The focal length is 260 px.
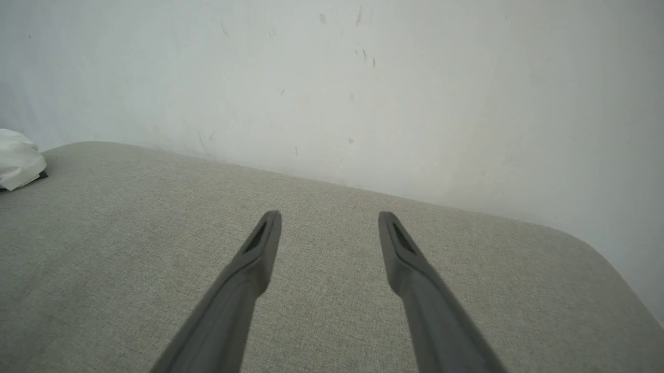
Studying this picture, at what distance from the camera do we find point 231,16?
1.568 feet

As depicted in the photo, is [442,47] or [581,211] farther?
[581,211]

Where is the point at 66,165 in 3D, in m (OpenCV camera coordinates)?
(-0.481, -0.036, 0.448)

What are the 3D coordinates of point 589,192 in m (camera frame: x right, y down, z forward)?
(0.492, 0.014, 0.464)

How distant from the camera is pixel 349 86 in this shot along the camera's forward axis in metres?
0.48

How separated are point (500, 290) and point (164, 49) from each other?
2.449 feet

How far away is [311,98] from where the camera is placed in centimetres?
51.6

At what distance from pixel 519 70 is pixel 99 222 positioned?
0.64 metres

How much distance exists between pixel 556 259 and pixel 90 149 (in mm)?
863

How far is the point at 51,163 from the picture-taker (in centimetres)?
45.4

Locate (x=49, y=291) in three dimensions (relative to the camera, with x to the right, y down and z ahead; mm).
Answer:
(-272, 104, 233)

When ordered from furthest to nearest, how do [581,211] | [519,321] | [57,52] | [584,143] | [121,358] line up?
[57,52], [581,211], [584,143], [519,321], [121,358]

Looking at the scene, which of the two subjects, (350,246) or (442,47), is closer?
(350,246)

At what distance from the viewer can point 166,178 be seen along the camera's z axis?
16.59 inches

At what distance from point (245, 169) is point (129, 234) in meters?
0.23

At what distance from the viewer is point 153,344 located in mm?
206

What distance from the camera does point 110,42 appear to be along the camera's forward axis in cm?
58.3

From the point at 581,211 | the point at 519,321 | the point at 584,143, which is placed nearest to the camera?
the point at 519,321

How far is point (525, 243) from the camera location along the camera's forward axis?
0.37 m

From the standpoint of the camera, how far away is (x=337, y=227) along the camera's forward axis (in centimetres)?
34.6

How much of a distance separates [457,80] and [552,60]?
0.451 feet

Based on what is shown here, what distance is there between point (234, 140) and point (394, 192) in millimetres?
401

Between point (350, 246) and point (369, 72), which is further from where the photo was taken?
point (369, 72)
